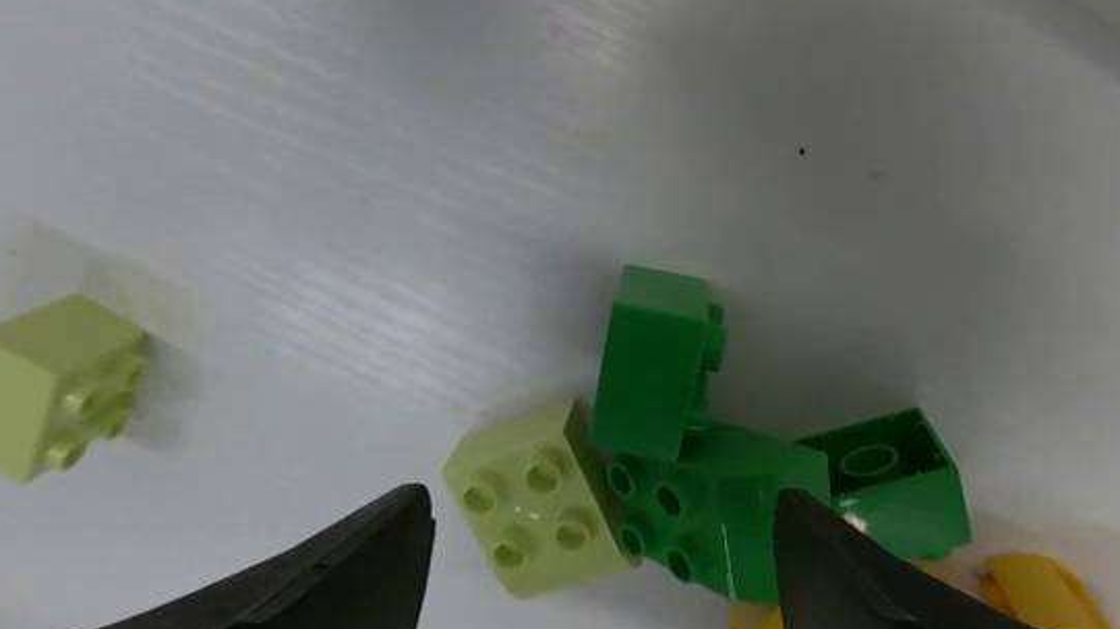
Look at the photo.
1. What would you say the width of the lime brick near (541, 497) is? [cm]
About 3.3 cm.
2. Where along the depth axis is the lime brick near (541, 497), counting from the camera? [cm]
About 18.4 cm.
